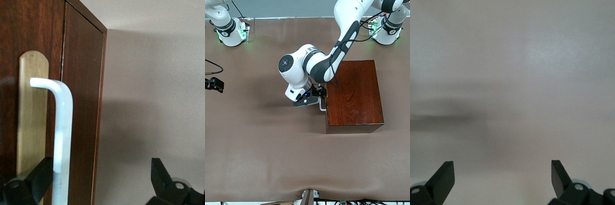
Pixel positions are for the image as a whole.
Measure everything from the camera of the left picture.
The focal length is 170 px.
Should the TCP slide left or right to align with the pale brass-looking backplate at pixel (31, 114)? left
